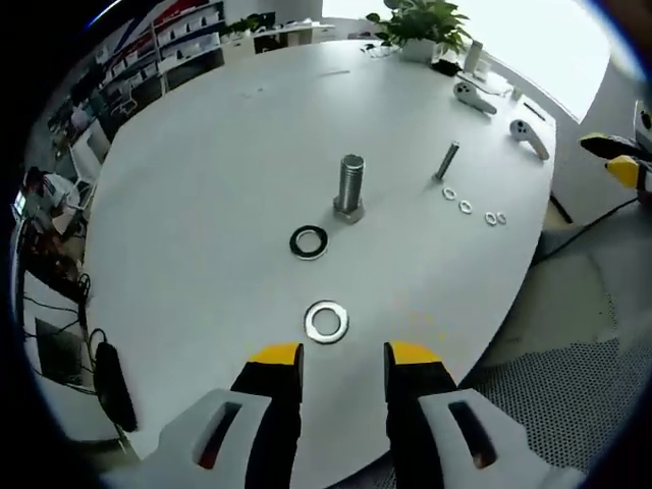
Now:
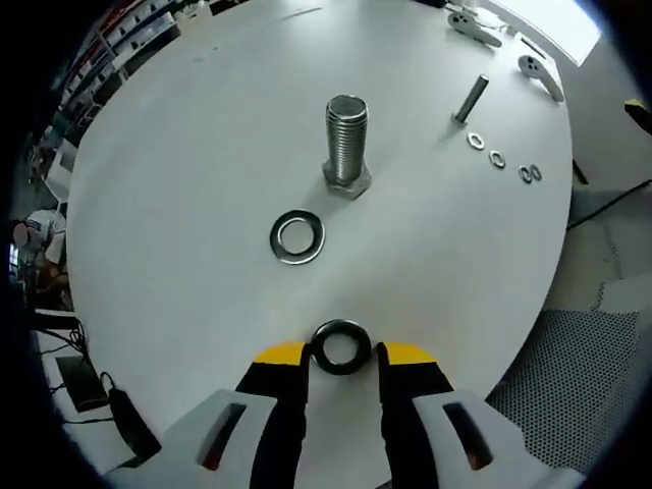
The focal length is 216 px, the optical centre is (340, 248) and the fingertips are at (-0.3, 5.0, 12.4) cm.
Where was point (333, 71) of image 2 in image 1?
[354, 126]
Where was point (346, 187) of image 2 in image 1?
[347, 215]
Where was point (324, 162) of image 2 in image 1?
[335, 196]
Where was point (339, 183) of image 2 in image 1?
[343, 212]
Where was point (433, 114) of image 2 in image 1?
[418, 172]
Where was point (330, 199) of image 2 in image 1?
[335, 221]
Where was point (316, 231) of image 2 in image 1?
[323, 240]
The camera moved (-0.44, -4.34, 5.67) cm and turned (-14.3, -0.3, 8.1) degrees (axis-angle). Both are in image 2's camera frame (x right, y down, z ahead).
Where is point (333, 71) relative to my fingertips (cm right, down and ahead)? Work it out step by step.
Same point in image 1: (354, 126)
Lens distortion: too large to triangulate
Depth by eye ≈ 17.5 cm
Right of the camera ≈ -0.8 cm
Down from the camera ≈ -19.0 cm
From the fingertips = (right, down, depth) − fingertips = (-0.8, -19.0, 17.5) − (-0.3, 5.0, 12.4) = (-0.5, -24.0, 5.1) cm
If I closed now, would that point be between the fingertips? no
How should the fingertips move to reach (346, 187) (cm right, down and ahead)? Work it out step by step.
Same point in image 1: (347, 215)
Lens distortion: small
Corrected for the turn = (347, 215) rotated by (14.3, 0.3, -8.1) degrees = (340, 156)
Shift in y = 156 − 187 = -31 px
Pixels from centre = 156 − 248 = -92 px
Depth = (focal length × move down − pixels from centre × move ahead) / shift = (216 × (-4.34) − (-92) × 5.67) / (-31) = (-937.44 − (-521.64)) / (-31) = -415.8 / (-31) = 13.4 cm
Right of the camera = (x − centre x) × depth / focal length = (346 − 340) × 13.4 / 216 = 0.4 cm
Down from the camera = (y − centre y) × depth / focal length = (187 − 248) × 13.4 / 216 = -3.8 cm
From the fingertips = (right, down, depth) − fingertips = (0.4, -3.8, 13.4) − (-0.3, 5.0, 12.4) = (0.7, -8.8, 1.0) cm
If I closed now, would that point be between the fingertips? no
